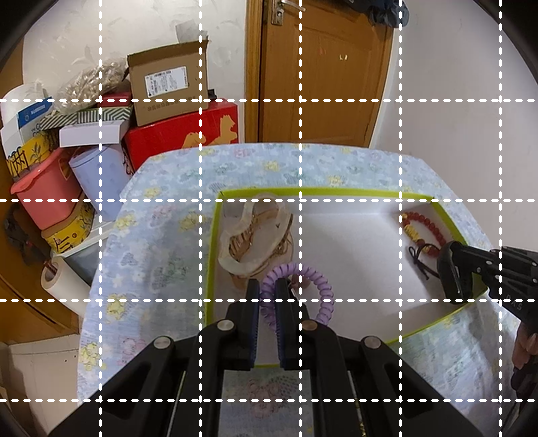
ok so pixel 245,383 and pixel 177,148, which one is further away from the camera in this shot Pixel 177,148 is further.
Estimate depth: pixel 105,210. Around 524mm.
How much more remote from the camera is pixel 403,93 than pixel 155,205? Pixel 403,93 is 659mm farther back.
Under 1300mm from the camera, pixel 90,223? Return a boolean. True
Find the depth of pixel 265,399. Its depth is about 102mm.
